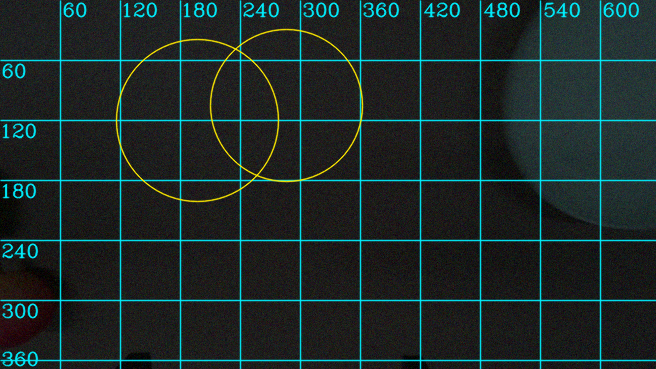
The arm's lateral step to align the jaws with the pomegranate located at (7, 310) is 28.3 cm left.
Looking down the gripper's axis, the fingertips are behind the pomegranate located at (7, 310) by 24.5 cm.
